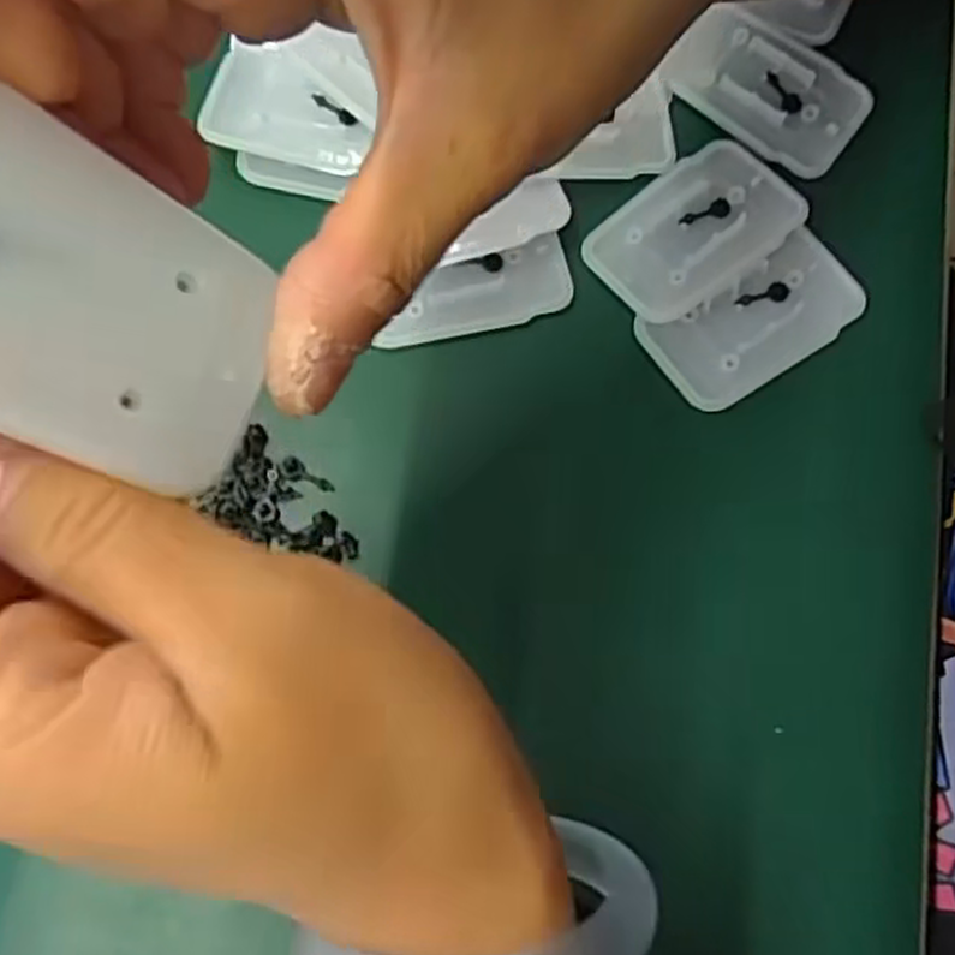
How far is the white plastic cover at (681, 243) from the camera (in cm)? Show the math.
Opposite edges: (614, 292), (772, 170)
True size: about 6.5 cm
Size in pixels = sqrt((772 - 614)^2 + (292 - 170)^2) = 200 px
Focal length: about 960 px
Depth = focal length * true size / size in pixels = 960 * 6.5 / 200 = 31.2 cm
